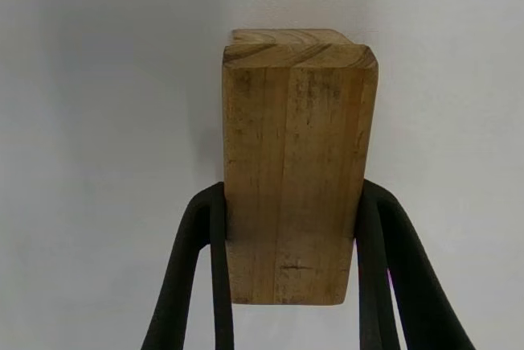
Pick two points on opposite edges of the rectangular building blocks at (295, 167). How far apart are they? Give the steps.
Physical size: about 3.5 cm
Endpoints: (223, 167), (365, 167)
Size in pixels = 365 - 223 = 142 px
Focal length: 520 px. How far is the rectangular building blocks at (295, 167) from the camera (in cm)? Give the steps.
Distance from the camera = focal length * physical size / size in pixels = 520 * 3.5 / 142 = 12.8 cm
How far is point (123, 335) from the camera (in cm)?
22.3
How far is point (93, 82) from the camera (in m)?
0.175
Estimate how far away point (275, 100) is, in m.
0.119
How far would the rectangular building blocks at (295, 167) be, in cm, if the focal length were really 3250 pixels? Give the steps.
Distance from the camera = focal length * physical size / size in pixels = 3250 * 3.5 / 142 = 80.1 cm
